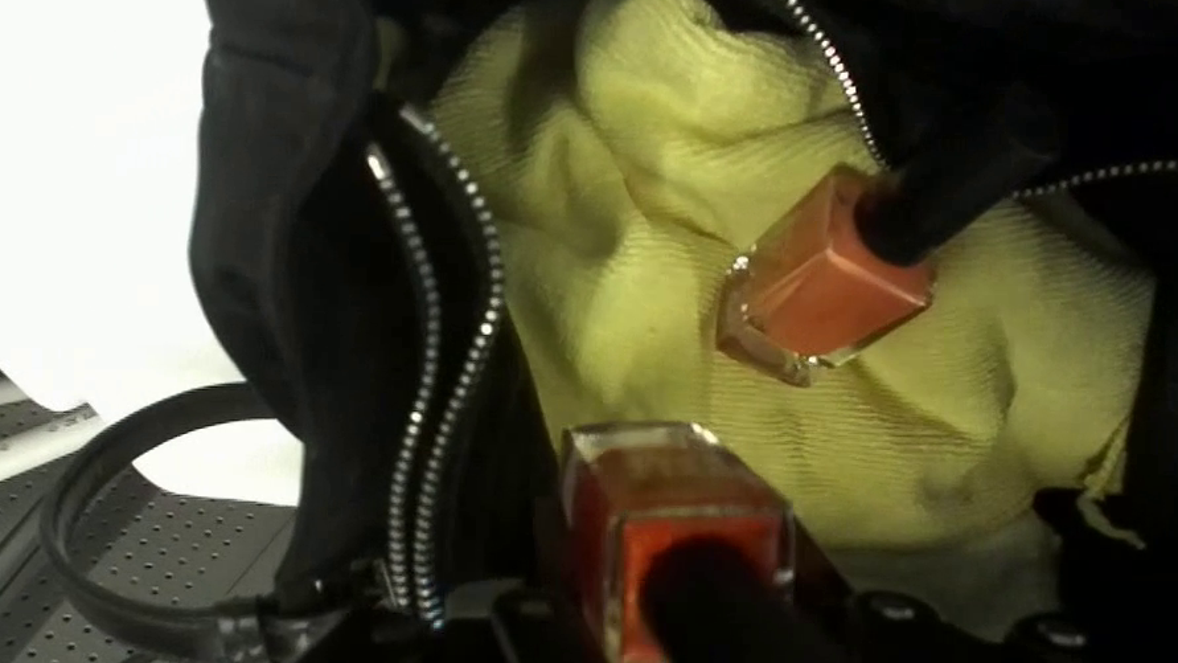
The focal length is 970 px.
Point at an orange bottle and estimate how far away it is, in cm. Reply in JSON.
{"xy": [832, 282], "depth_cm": 19.9}
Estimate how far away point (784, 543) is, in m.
0.14
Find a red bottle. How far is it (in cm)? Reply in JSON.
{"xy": [688, 541], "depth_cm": 14.3}
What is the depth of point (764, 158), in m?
0.22
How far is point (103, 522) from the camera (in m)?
1.09
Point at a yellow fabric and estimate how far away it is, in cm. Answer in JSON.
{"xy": [655, 236], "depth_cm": 23.0}
